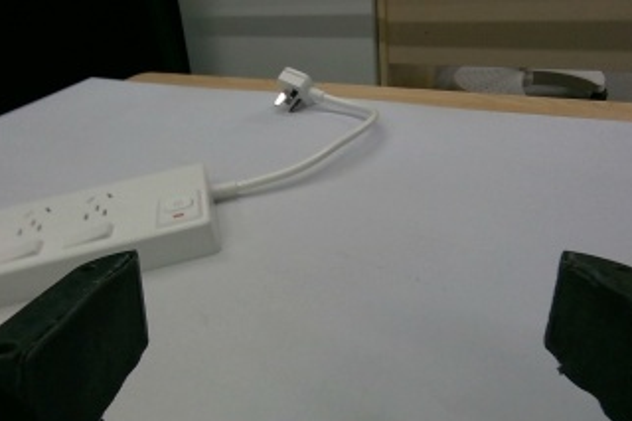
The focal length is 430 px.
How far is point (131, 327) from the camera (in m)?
0.084
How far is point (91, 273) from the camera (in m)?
0.081
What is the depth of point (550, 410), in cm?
16.7
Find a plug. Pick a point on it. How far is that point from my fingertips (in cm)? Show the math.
Where the fingertips would meet: pixel (339, 261), depth ≈ 11.2 cm
Plug: pixel (301, 93), depth ≈ 43.8 cm
Ahead = object depth − fingertip depth = 43.8 − 11.2 = 32.6 cm
Right of the fingertips ≈ -1.3 cm
Down from the fingertips ≈ -15.2 cm
Distance = √(ahead² + right² + down²) = √(32.6² + (-1.3)² + (-15.2)²) = 36.0 cm
